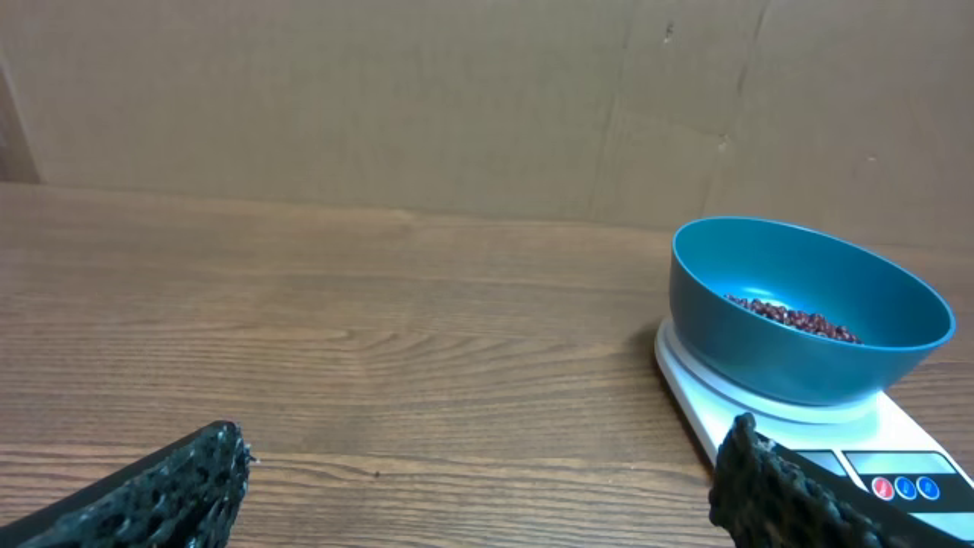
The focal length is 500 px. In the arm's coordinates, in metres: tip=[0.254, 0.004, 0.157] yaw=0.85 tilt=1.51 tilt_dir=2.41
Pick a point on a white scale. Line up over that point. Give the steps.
White scale: at (860, 439)
Spot straight below the gripper: below the picture
Gap right in the picture: about 0.252 m
Gap up in the picture: about 0.154 m
Picture right, in the arm's axes = (cos(yaw), sin(yaw)) = (cos(0.85), sin(0.85)) = (0.660, 0.751)
Picture up, in the arm's axes = (-sin(yaw), cos(yaw)) = (-0.751, 0.660)
Move = gap right * picture right + gap up * picture up = 0.252 * (0.660, 0.751) + 0.154 * (-0.751, 0.660) = (0.051, 0.291) m
Target = tip + move = (0.254, 0.004) + (0.051, 0.291) = (0.305, 0.295) m
Distance to move = sqrt(0.051^2 + 0.291^2) = 0.295 m
Already lined up (within 0.02 m)? 0.295 >= 0.02, so no
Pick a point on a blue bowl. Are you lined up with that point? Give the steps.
Blue bowl: at (763, 259)
Spot straight below the gripper: below the picture
Gap right in the picture: about 0.237 m
Gap up in the picture: about 0.294 m
Picture right, in the arm's axes = (cos(yaw), sin(yaw)) = (cos(0.85), sin(0.85)) = (0.660, 0.751)
Picture up, in the arm's axes = (-sin(yaw), cos(yaw)) = (-0.751, 0.660)
Move = gap right * picture right + gap up * picture up = 0.237 * (0.660, 0.751) + 0.294 * (-0.751, 0.660) = (-0.064, 0.372) m
Target = tip + move = (0.254, 0.004) + (-0.064, 0.372) = (0.190, 0.376) m
Distance to move = sqrt((-0.064)^2 + 0.372^2) = 0.377 m
Lined up (within 0.02 m)? 0.377 >= 0.02, so no
